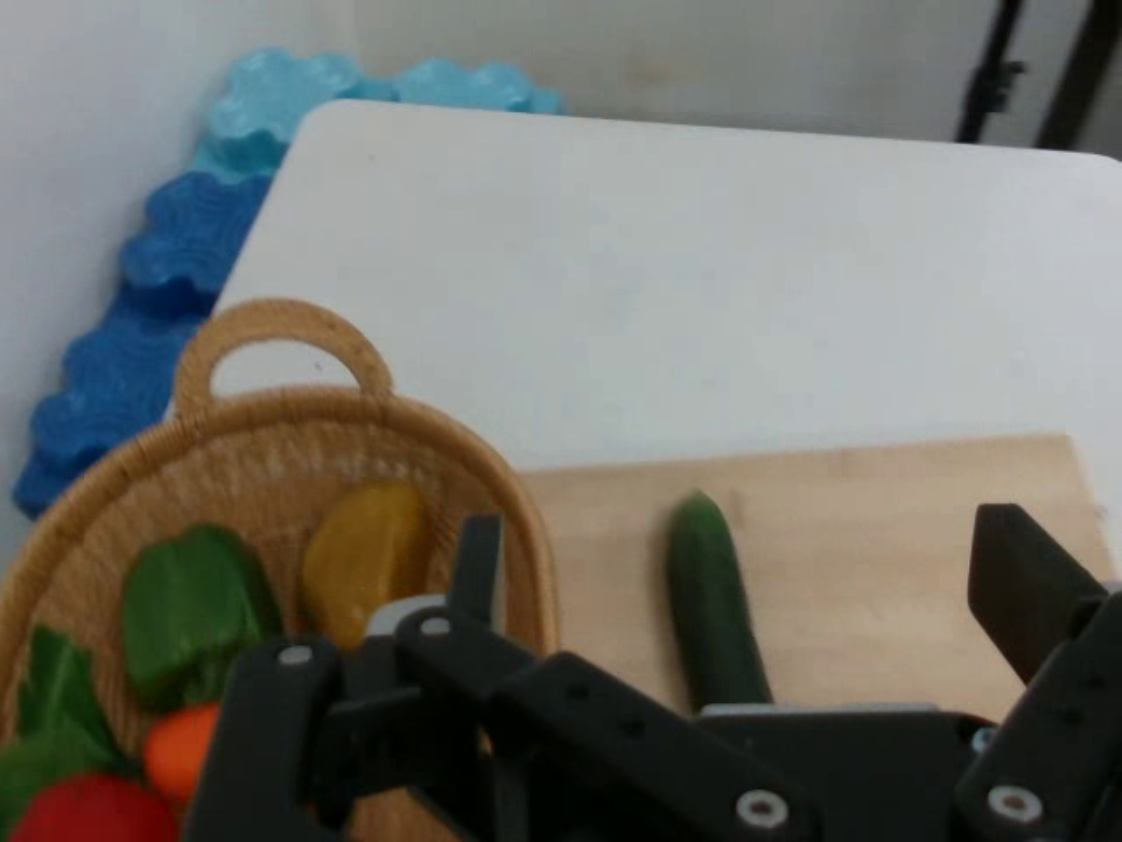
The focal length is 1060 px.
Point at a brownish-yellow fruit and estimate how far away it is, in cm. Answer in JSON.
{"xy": [363, 563], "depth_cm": 51.0}
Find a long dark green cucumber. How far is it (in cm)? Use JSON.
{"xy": [716, 600], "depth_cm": 51.4}
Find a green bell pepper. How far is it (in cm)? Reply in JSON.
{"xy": [188, 607], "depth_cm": 49.0}
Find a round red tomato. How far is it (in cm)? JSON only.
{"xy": [79, 809], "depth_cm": 43.8}
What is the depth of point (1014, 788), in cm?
9.6
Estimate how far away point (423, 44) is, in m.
1.005
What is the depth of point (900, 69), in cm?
98.2
